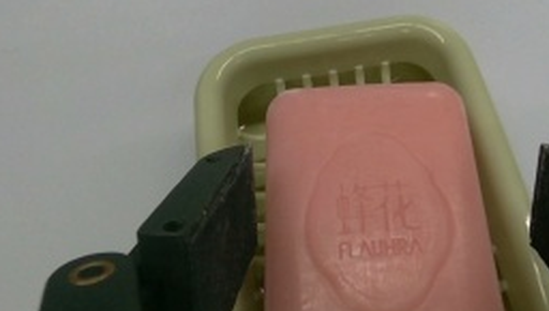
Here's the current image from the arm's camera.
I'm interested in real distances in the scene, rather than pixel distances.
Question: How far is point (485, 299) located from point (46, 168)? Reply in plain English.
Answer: The 3D distance between point (485, 299) and point (46, 168) comes to 0.149 metres.

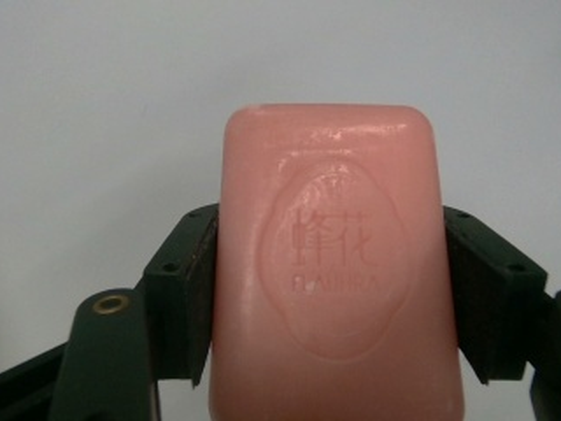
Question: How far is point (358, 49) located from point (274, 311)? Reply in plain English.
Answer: The 3D distance between point (358, 49) and point (274, 311) comes to 0.205 metres.

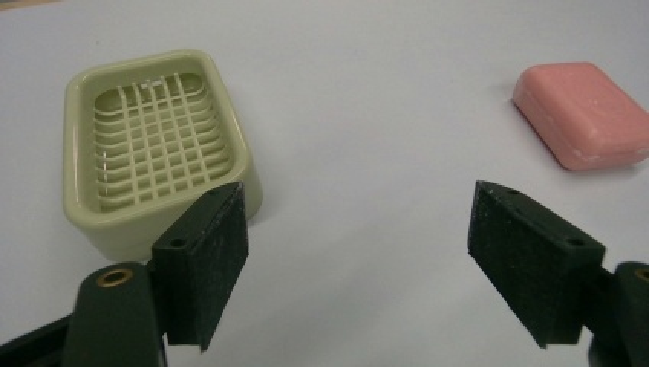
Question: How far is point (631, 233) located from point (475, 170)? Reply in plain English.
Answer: The 3D distance between point (631, 233) and point (475, 170) comes to 0.086 metres.

